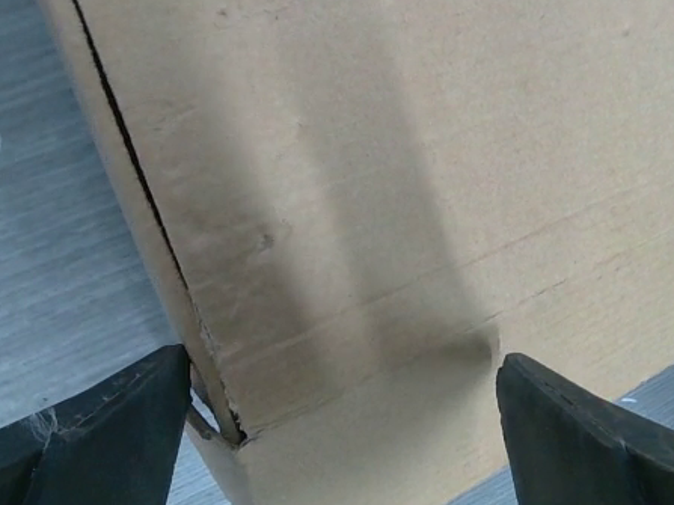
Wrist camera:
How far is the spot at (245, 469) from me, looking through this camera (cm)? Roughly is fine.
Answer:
The camera is 14 cm from the spot at (245, 469).
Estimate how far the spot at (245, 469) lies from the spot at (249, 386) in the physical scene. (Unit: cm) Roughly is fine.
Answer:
That's roughly 2 cm.
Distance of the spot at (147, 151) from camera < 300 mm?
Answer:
yes
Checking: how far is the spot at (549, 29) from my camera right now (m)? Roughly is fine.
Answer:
It's roughly 0.16 m from the lens.
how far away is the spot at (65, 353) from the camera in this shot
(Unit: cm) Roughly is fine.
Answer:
I'd estimate 20 cm.
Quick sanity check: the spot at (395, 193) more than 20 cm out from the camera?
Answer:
no
